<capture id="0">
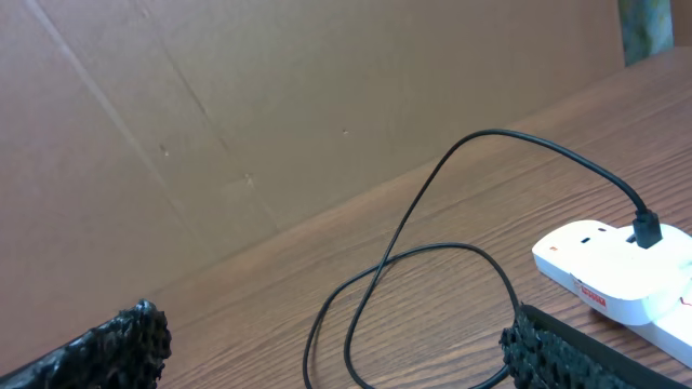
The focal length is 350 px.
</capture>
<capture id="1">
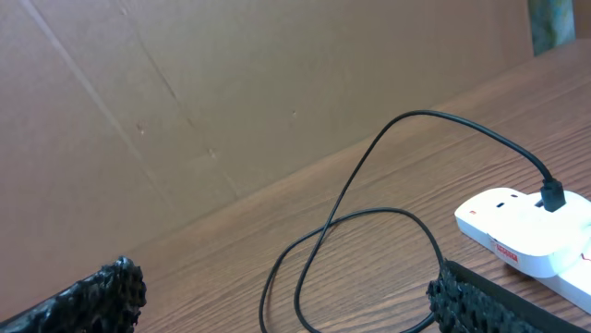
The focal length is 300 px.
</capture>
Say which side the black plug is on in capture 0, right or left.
right
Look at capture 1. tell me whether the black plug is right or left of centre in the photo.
right
